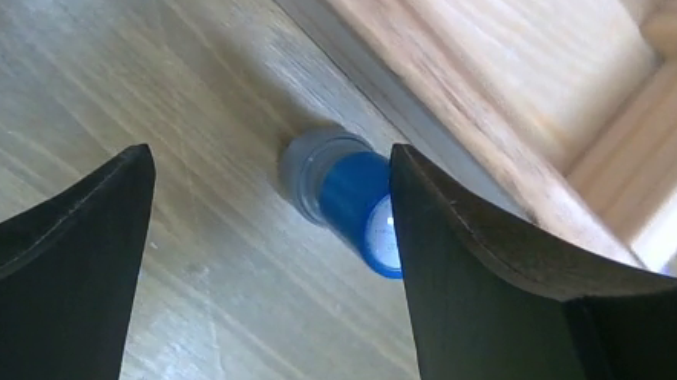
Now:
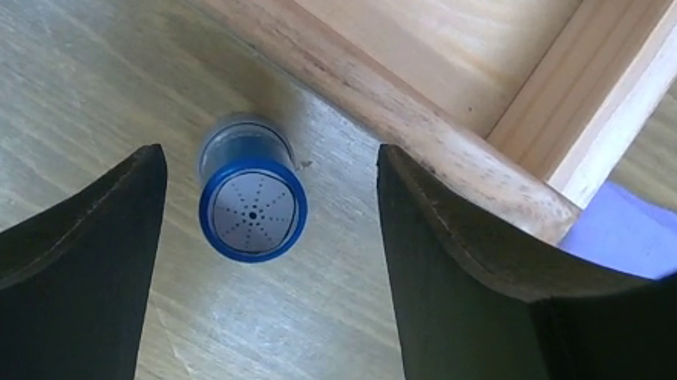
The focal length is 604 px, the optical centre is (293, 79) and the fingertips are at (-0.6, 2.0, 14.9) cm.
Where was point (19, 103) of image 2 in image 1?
[117, 93]
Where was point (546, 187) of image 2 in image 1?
[628, 251]
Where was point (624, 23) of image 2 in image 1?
out of view
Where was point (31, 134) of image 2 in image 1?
[123, 126]
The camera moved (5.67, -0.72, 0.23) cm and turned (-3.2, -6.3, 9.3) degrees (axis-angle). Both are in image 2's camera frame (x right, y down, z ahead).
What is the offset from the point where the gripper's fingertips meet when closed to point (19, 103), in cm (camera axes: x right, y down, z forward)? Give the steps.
Same point in image 1: (117, 93)
Lens distortion: small
Corrected for the turn = (117, 93) rotated by (3.2, 6.3, -9.3) degrees = (189, 82)
Shift in x = 189 - 19 = 170 px
Pixels from centre = 189 - 293 = -104 px
Depth = (focal length * move right - pixels from centre * move ahead) / shift = (604 * 5.67 - (-104) * 0.23) / 170 = (3424.68 - (-23.92)) / 170 = 3448.6 / 170 = 20.3 cm
Right of the camera = (x - centre x) * depth / focal length = (19 - 293) * 20.3 / 604 = -9.2 cm
Down from the camera = (y - centre y) * depth / focal length = (103 - 79) * 20.3 / 604 = 0.8 cm
Offset = (right, down, depth) - fingertips = (-9.2, 0.8, 20.3) - (-0.6, 2.0, 14.9) = (-8.6, -1.2, 5.4) cm
Between the fingers? no
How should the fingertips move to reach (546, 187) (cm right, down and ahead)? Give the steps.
Same point in image 1: (628, 251)
Lens distortion: small
Corrected for the turn = (628, 251) rotated by (3.2, 6.3, -9.3) degrees = (739, 161)
Shift in x = 739 - 546 = 193 px
Pixels from centre = 739 - 293 = 446 px
Depth = (focal length * move right - pixels from centre * move ahead) / shift = (604 * 5.67 - 446 * 0.23) / 193 = (3424.68 - 102.58) / 193 = 3322.1 / 193 = 17.2 cm
Right of the camera = (x - centre x) * depth / focal length = (546 - 293) * 17.2 / 604 = 7.2 cm
Down from the camera = (y - centre y) * depth / focal length = (187 - 79) * 17.2 / 604 = 3.1 cm
Offset = (right, down, depth) - fingertips = (7.2, 3.1, 17.2) - (-0.6, 2.0, 14.9) = (7.8, 1.1, 2.3) cm
Between the fingers? no
